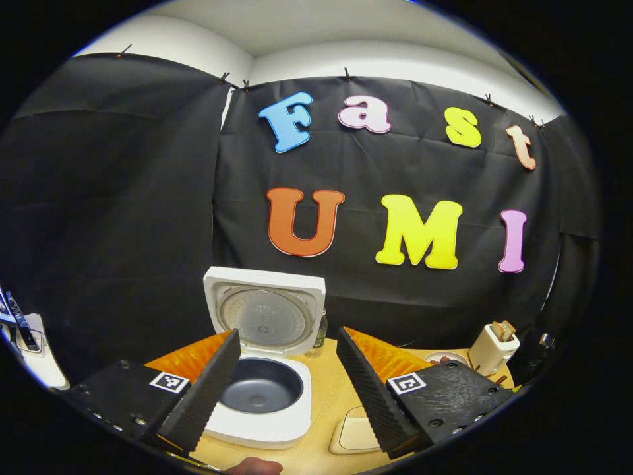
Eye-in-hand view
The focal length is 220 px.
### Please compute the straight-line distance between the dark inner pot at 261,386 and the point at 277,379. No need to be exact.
5 cm.

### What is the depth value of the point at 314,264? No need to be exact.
81 cm.

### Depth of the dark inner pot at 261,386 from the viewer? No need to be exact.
37 cm.

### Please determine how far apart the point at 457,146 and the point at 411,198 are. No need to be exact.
36 cm.

